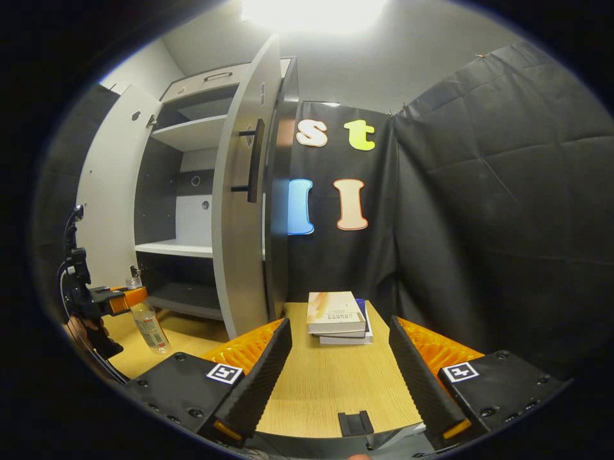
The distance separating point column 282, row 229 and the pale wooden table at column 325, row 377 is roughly 53.8cm.
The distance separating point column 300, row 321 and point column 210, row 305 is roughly 34.4cm.
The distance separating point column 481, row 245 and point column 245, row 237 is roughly 74.8cm.
